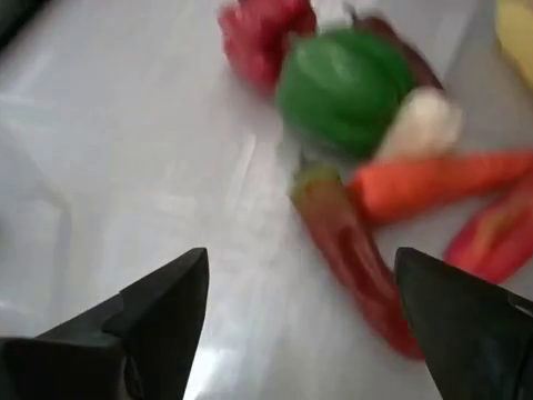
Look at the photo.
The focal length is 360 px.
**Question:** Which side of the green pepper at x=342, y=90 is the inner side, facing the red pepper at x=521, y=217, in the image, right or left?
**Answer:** Right

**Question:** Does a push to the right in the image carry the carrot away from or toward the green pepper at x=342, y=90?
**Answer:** Away from

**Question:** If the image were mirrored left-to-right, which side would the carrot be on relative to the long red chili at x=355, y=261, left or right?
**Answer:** Left

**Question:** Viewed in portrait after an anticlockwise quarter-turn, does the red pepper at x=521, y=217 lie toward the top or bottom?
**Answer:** Top

